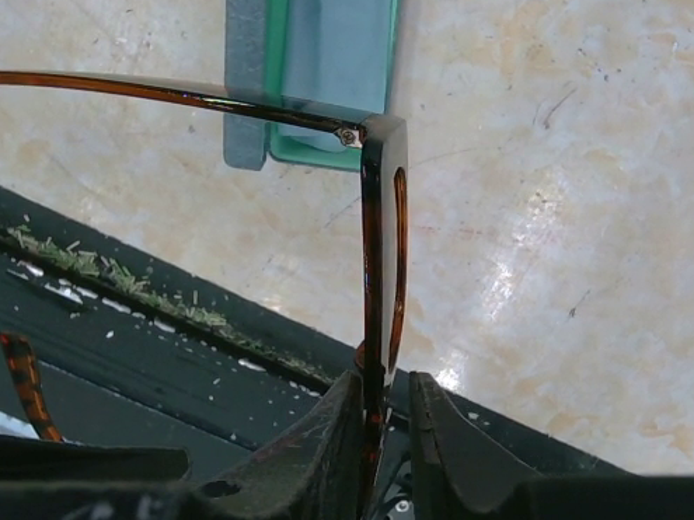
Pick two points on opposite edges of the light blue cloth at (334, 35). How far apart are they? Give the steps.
Physical size ≈ 5.5 cm
Edge pixels: (288, 33), (390, 38)
Size in pixels = √((390 - 288)² + (38 - 33)²) = 102 px
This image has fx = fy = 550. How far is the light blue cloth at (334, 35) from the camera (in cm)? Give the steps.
Distance = focal length · physical size / size in pixels = 550 · 5.5 / 102 = 29.7 cm
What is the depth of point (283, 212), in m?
0.342
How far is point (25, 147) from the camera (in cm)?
33.6
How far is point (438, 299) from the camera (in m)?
0.355
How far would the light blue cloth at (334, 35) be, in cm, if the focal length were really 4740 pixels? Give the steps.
Distance = focal length · physical size / size in pixels = 4740 · 5.5 / 102 = 255.6 cm
